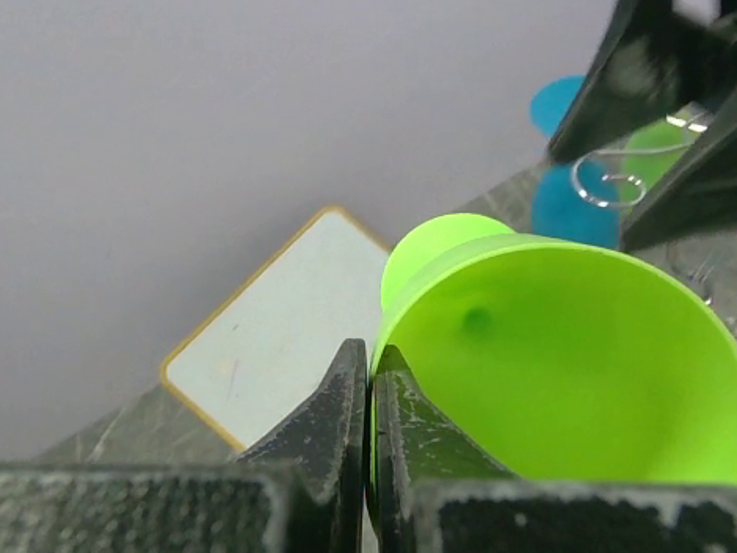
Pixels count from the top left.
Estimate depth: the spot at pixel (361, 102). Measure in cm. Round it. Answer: That's 74 cm.
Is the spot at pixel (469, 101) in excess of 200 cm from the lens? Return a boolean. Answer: false
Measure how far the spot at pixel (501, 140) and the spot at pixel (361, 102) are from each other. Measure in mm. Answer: Roughly 258 mm in a straight line.
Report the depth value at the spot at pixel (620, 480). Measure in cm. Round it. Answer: That's 15 cm.
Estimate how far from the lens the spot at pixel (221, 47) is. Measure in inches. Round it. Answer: It's about 24 in away.
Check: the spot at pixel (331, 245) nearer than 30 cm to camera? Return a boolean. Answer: false
